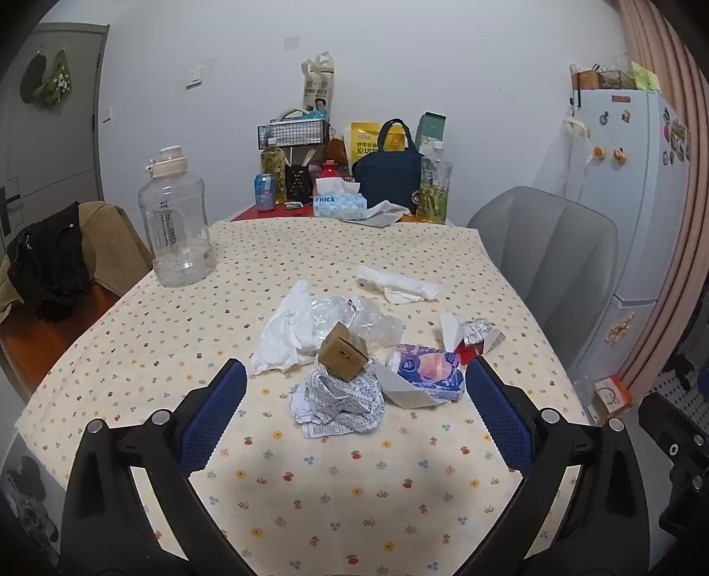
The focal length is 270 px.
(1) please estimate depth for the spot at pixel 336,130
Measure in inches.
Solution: Estimated at 38.5 inches.
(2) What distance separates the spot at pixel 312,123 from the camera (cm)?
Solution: Estimated at 85.0 centimeters.
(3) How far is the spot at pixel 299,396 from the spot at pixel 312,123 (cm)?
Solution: Roughly 92.8 centimeters in a straight line.
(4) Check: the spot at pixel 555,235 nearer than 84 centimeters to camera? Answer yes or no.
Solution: yes
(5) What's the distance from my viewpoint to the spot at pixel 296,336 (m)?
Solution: Somewhere near 0.258 meters.
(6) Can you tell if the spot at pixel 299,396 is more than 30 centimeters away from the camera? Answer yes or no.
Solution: no
